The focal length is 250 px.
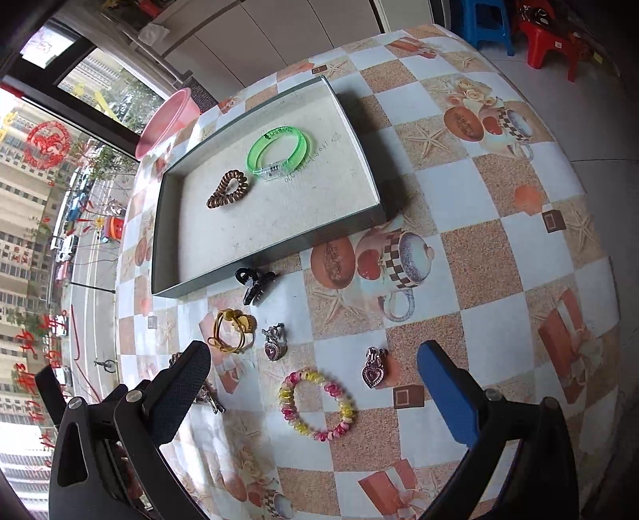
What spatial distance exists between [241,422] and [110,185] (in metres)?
4.421

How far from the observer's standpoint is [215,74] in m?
0.979

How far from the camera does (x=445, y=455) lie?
14.3 cm

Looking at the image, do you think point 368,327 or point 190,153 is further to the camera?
point 190,153

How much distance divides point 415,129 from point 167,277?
1.173ft

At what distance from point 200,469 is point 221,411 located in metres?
0.128

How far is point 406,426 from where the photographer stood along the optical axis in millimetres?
165

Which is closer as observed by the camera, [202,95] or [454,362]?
[454,362]

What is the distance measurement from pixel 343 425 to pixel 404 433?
53 mm

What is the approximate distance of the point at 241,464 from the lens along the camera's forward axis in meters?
0.213

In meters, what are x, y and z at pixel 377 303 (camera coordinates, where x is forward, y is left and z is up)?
(0.197, -0.053, -0.025)

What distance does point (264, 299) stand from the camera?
24.1 cm

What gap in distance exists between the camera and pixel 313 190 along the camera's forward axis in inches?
9.42

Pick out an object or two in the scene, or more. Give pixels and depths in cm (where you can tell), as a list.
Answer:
- green bangle (280, 154)
- beaded bracelet (318, 404)
- tray (256, 260): 22.9 cm
- table (479, 192): 17.5 cm

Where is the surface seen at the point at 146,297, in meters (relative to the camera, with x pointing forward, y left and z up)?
(0.325, 0.265, -0.039)

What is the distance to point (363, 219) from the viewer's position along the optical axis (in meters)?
0.191

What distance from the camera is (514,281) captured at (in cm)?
15.1

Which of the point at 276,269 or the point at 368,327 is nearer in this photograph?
the point at 368,327
